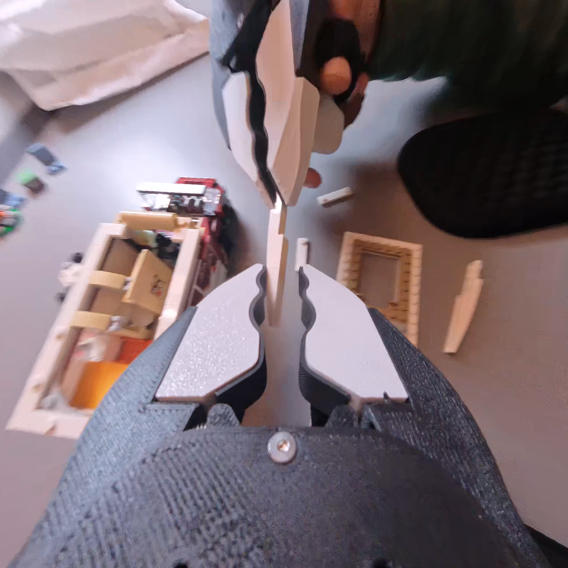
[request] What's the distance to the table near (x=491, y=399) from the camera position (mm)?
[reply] About 160 mm
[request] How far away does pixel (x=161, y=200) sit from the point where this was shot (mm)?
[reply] About 184 mm
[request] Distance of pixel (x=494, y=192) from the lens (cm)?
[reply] About 20.0 cm
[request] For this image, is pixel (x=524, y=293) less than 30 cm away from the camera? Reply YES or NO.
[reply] YES
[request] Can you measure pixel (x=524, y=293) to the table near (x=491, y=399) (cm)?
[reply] About 8.9 cm
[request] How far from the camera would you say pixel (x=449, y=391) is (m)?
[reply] About 0.065 m
